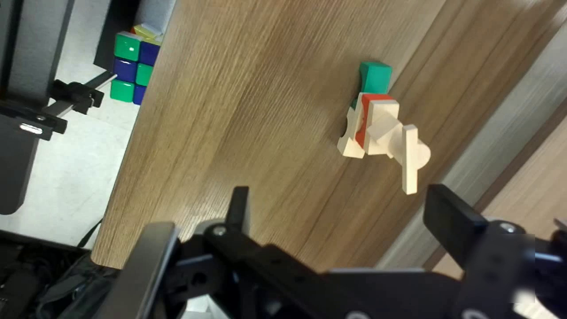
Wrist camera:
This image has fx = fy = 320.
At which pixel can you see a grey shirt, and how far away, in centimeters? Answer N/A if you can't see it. N/A
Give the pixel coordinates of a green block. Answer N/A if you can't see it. (375, 77)
